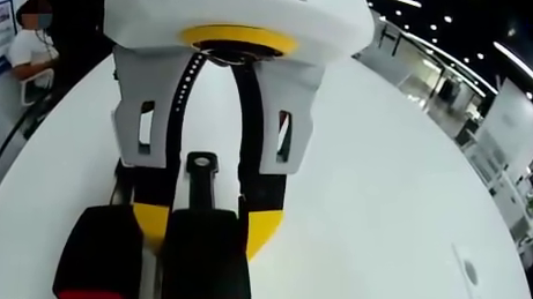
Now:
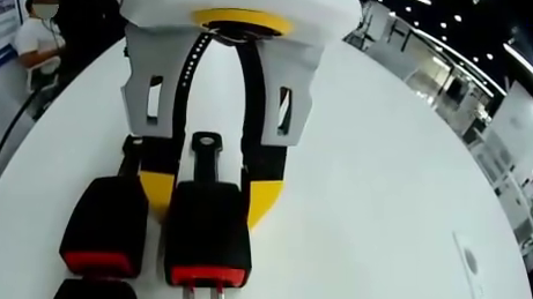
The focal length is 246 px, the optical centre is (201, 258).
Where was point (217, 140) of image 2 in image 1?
[213, 160]
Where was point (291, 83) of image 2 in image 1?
[291, 106]
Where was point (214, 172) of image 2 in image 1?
[210, 196]
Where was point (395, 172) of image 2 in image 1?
[395, 187]
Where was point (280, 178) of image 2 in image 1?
[280, 207]
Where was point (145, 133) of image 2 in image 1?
[137, 162]
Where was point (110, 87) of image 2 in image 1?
[102, 104]
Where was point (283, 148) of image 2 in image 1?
[283, 176]
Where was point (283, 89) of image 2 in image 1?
[283, 113]
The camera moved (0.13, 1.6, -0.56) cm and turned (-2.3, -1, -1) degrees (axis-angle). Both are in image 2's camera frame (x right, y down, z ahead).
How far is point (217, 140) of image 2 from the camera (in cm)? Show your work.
In image 1: (213, 160)
Lens distortion: too large to triangulate
Estimated depth ≈ 22.0 cm
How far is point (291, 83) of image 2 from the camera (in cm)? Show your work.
In image 1: (291, 106)
Lens distortion: too large to triangulate
Estimated depth ≈ 9.9 cm
